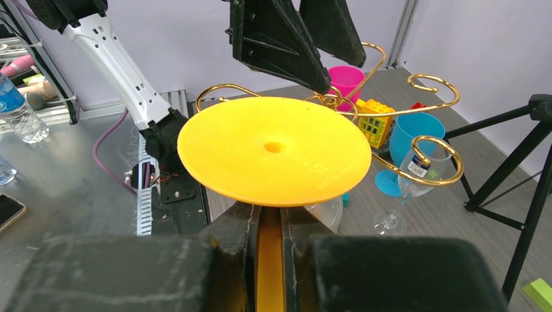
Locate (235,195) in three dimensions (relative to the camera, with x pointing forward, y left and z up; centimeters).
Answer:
(8.7, 1.3, -1.2)

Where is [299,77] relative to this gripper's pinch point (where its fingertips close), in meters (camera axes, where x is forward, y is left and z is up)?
(0.084, -0.021, 0.083)

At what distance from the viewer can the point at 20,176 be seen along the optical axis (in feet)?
2.062

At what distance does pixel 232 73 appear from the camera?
0.868m

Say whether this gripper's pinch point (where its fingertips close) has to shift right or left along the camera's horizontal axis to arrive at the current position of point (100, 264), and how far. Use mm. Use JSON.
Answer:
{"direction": "left", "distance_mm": 17}

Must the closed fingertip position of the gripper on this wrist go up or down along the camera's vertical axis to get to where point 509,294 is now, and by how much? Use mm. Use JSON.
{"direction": "down", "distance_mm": 186}

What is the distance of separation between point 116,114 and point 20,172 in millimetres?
250

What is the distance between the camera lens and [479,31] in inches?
27.30

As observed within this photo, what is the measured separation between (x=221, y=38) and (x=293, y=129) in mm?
747

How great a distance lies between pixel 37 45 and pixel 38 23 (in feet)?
0.163

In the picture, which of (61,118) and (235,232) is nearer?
(235,232)

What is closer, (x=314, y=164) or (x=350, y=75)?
(x=314, y=164)

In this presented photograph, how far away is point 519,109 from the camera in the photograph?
1.323 ft

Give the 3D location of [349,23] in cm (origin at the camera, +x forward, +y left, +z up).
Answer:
(24.0, -6.1, 11.5)

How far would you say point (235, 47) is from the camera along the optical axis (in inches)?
9.14

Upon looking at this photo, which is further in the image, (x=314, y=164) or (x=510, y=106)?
(x=510, y=106)

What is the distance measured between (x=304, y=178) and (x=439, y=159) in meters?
0.346

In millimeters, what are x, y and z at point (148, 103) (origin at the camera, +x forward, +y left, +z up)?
(505, 233, 96)

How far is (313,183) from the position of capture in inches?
3.77

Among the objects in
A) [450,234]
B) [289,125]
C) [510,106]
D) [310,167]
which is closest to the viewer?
[310,167]

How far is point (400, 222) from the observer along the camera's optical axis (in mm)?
549

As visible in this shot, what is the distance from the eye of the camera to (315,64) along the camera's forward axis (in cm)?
21.8

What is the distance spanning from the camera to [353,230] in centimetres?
53.9

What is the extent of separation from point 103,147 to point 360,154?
2.443ft

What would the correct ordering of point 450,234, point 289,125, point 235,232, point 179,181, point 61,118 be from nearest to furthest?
point 235,232, point 289,125, point 450,234, point 179,181, point 61,118

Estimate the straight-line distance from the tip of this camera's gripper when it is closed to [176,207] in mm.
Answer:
476

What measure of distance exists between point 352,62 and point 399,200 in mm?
417
